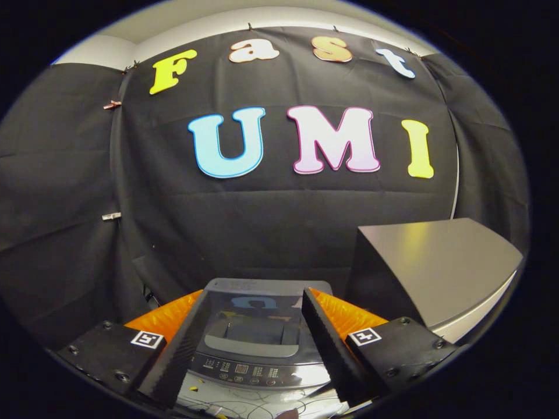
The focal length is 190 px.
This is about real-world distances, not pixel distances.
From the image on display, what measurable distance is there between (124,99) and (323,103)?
112.1cm

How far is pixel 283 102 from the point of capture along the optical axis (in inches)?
25.62

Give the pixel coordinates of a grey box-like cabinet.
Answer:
(432, 273)

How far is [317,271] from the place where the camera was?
0.782m

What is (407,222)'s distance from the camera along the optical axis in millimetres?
714

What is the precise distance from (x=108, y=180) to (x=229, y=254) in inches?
31.31

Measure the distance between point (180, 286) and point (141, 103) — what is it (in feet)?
3.941

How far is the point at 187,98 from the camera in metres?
0.656

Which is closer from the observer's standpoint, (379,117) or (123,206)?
(379,117)

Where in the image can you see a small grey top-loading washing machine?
[261,349]

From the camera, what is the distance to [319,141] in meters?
0.676

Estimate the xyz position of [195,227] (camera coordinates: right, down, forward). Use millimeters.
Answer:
(-361, 90, 769)

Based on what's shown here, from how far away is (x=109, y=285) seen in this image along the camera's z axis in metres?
0.632

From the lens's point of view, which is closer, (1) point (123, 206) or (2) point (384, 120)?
(2) point (384, 120)

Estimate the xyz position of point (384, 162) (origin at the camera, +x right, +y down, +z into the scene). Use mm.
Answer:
(429, -222, 672)

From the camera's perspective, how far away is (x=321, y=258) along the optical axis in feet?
2.513

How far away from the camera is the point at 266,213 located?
739 mm

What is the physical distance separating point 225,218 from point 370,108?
821 mm

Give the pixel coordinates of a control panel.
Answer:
[252, 370]
